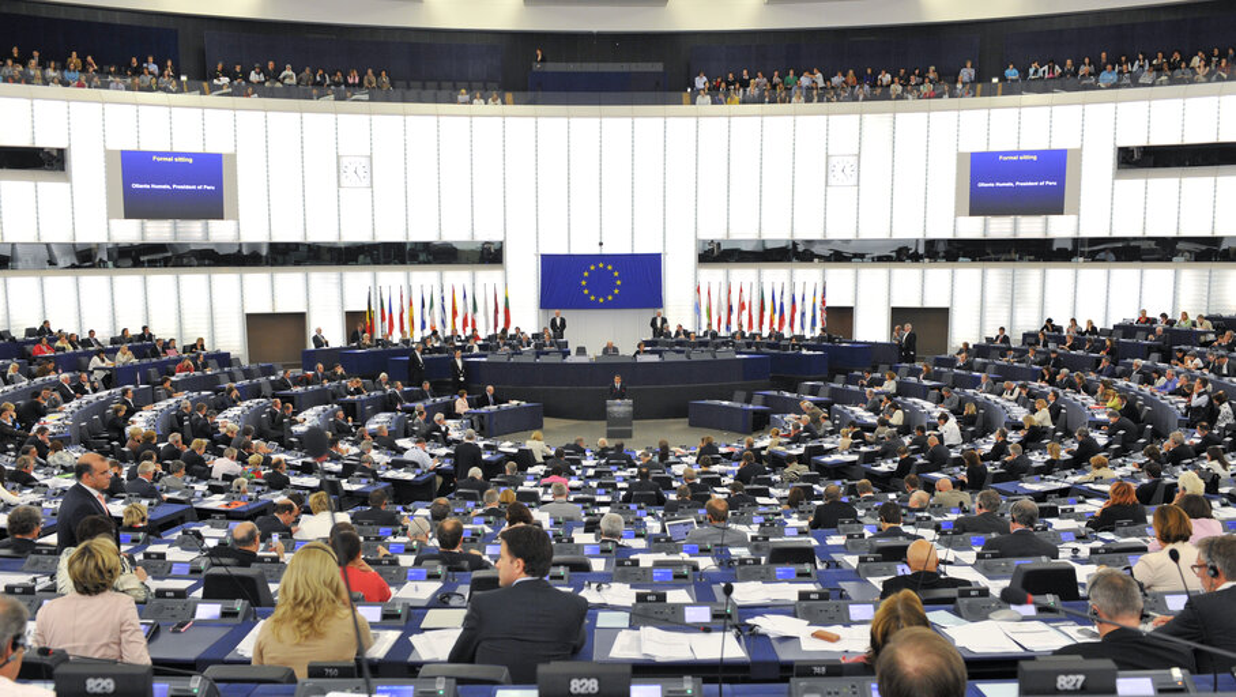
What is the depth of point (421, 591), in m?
7.13
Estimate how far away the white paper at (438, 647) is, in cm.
580.9
